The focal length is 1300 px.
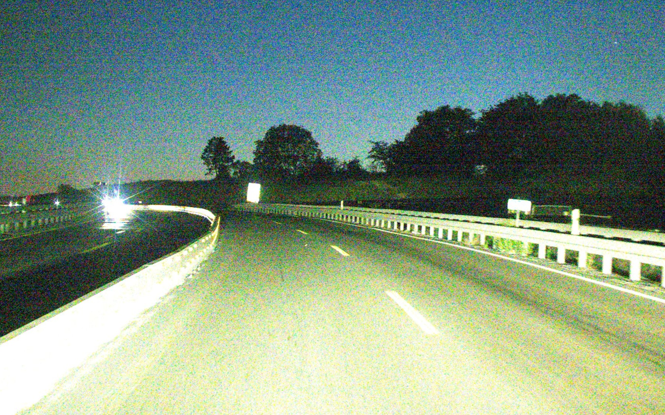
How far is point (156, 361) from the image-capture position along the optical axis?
11541mm

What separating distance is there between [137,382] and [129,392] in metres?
0.69

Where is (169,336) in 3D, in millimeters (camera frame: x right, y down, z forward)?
(-1681, 1323, 13413)

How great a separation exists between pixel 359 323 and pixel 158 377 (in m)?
4.84

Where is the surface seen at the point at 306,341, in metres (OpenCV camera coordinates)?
(-0.26, 1.34, 13.05)

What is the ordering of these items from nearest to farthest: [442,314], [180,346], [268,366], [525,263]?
[268,366] < [180,346] < [442,314] < [525,263]

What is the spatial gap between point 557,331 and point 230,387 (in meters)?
5.43

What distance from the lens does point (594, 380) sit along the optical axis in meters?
10.6

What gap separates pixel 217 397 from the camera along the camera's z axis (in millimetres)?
9535

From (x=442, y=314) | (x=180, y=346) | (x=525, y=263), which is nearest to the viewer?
(x=180, y=346)

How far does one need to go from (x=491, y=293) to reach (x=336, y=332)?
5.86 metres

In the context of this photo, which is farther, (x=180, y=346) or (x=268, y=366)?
(x=180, y=346)

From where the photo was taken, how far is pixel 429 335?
13879mm

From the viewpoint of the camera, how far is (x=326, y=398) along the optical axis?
958 centimetres

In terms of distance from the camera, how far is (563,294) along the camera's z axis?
1950 cm

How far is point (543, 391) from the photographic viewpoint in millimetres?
10007

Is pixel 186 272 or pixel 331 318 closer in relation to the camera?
pixel 331 318

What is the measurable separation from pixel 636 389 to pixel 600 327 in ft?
15.1

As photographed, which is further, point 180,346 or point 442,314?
point 442,314

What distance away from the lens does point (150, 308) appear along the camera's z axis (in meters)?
15.5

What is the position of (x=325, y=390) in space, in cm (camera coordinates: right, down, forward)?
(-5, 138, 989)

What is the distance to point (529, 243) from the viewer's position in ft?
110

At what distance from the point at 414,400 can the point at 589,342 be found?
4.42m
